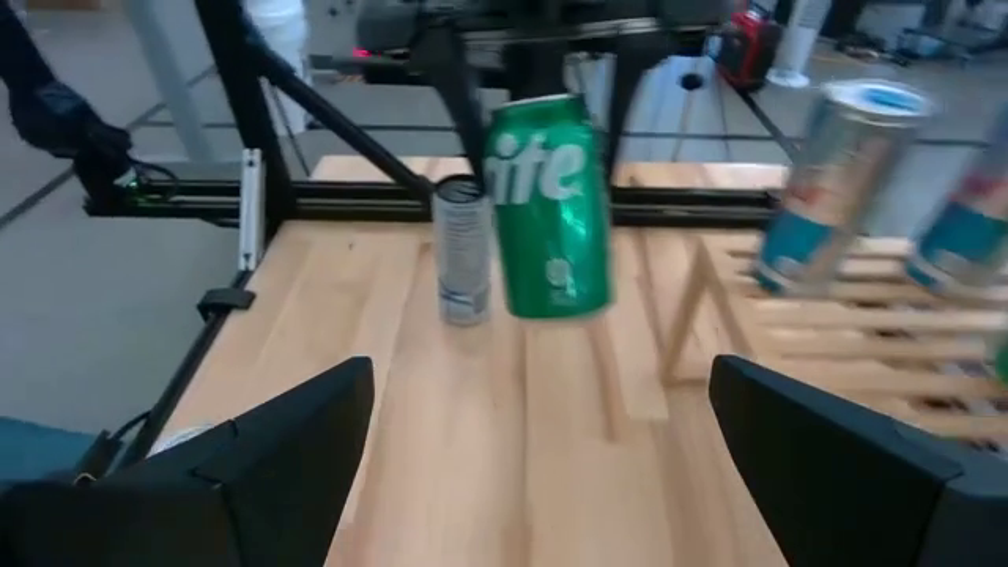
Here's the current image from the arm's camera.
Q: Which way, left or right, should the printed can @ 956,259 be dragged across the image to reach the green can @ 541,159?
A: left
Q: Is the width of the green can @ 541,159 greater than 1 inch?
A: yes
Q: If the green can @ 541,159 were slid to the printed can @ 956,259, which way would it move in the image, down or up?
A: down
